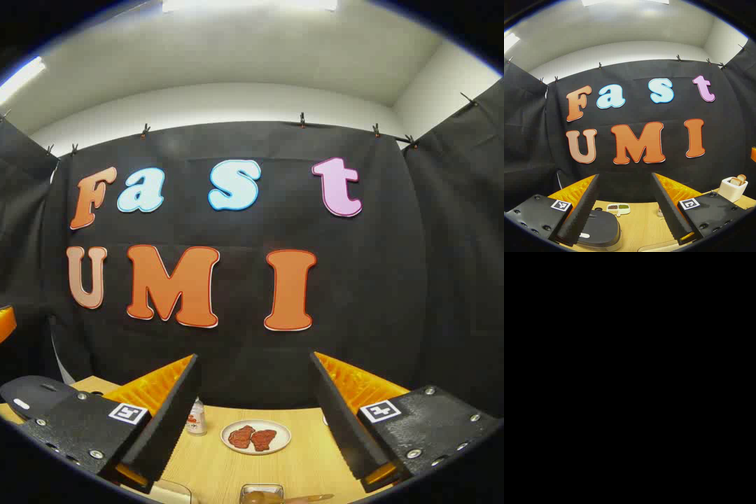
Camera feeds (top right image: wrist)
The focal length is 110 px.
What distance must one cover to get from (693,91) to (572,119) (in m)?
1.022

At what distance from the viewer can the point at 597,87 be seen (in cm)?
90.3

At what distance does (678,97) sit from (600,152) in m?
0.741

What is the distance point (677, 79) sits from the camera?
0.772m

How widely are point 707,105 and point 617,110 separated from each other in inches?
27.41

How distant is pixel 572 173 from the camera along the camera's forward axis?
87.5 cm

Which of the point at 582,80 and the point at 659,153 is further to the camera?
the point at 582,80

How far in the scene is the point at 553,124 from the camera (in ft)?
2.982

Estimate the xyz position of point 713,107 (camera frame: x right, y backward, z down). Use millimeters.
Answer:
(641, -674, -163)

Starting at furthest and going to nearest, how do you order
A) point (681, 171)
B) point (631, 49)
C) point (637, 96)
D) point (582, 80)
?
point (631, 49)
point (582, 80)
point (637, 96)
point (681, 171)

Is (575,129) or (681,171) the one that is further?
(575,129)

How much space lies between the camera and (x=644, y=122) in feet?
2.496

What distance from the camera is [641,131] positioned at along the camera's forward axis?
0.753 meters

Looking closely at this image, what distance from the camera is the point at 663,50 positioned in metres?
1.031

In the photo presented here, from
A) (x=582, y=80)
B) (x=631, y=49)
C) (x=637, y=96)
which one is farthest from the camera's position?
(x=631, y=49)

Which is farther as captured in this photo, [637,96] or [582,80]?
[582,80]

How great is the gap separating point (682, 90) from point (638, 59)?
0.720m

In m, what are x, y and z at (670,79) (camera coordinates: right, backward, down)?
(0.329, -0.784, -0.422)

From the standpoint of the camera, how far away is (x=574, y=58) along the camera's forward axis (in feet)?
3.746

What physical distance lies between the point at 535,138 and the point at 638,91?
983mm

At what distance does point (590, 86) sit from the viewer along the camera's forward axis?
921mm

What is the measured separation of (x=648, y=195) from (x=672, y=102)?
79.5 cm

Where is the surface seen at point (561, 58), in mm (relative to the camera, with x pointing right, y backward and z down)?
(-1010, -1155, -1181)
